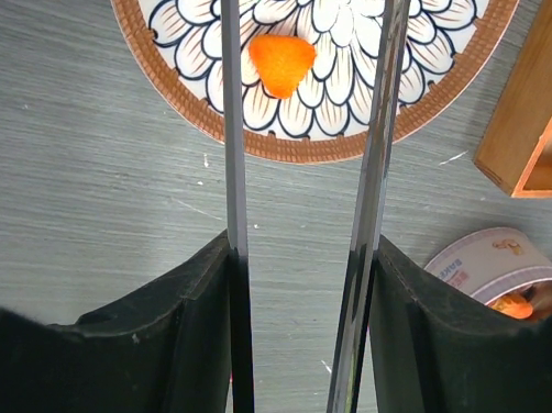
Q1. How wide must the gripper open to fit around the food at (282, 59)? Use cm. Format: JSON
A1. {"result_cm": 3.3}

Q2. Estimate the distance from the camera to the food at (282, 59). Use cm. Format: JSON
A2. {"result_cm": 22.6}

